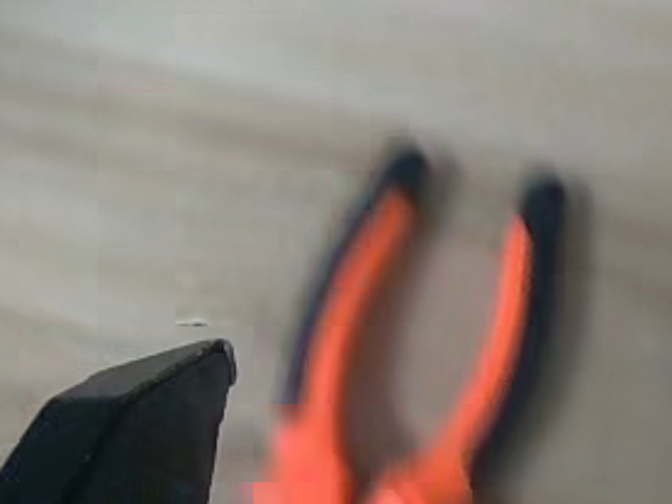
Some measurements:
<question>depth of the point at (62, 186)</question>
<answer>Approx. 0.250 m</answer>
<question>distance from camera to the point at (497, 415)?</question>
<answer>Approx. 0.201 m</answer>
<question>How far does the point at (466, 276) lie from the point of view of this shot?</question>
<answer>Approx. 0.227 m</answer>
<question>how far away is the point at (308, 54) from the camera in this shot</question>
<answer>Approx. 0.265 m</answer>
<question>Checking: how far is the point at (286, 135) from my camera right now?</question>
<answer>Approx. 0.252 m</answer>
<question>How far from the camera would you say the point at (161, 276) is?</question>
<answer>Approx. 0.235 m</answer>
<question>Give the depth of the point at (169, 269) relative to the camera.</question>
<answer>Approx. 0.236 m</answer>
